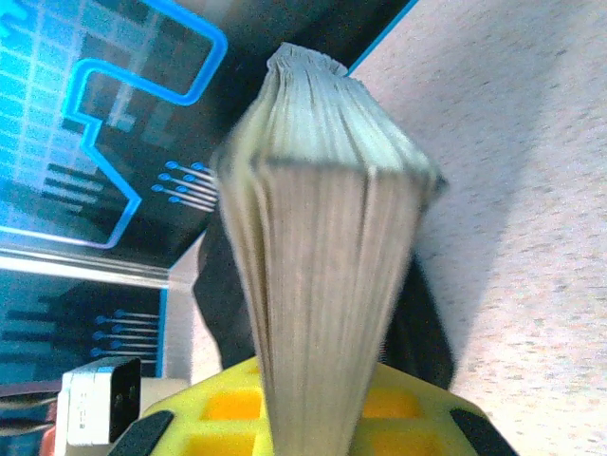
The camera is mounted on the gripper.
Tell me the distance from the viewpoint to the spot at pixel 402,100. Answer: around 0.401 meters
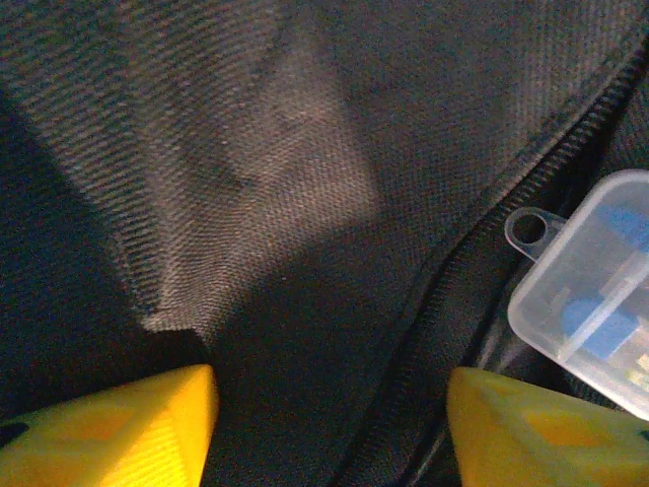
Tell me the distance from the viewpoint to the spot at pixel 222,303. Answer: around 0.088 meters
